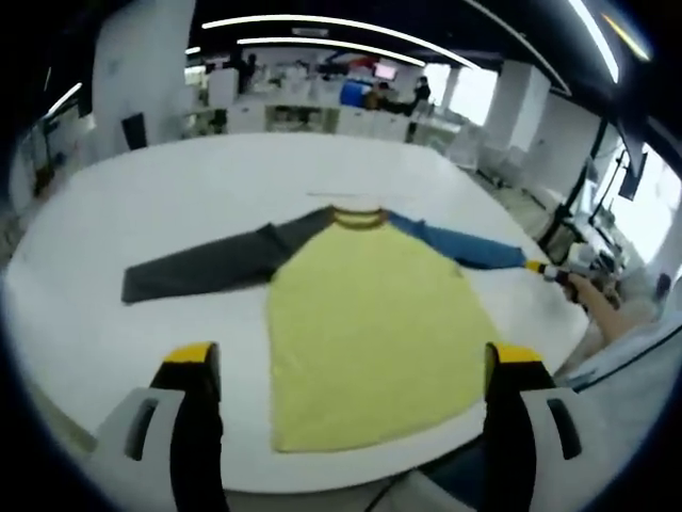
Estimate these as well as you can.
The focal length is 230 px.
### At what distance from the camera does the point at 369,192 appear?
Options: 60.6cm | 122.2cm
60.6cm

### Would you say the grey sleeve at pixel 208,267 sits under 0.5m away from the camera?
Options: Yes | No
Yes

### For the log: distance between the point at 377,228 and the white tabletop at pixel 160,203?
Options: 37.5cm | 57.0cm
57.0cm

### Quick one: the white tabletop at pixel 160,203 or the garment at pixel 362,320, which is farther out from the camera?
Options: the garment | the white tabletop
the white tabletop

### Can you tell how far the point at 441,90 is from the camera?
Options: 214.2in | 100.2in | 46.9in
214.2in

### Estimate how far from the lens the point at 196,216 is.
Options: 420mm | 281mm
420mm

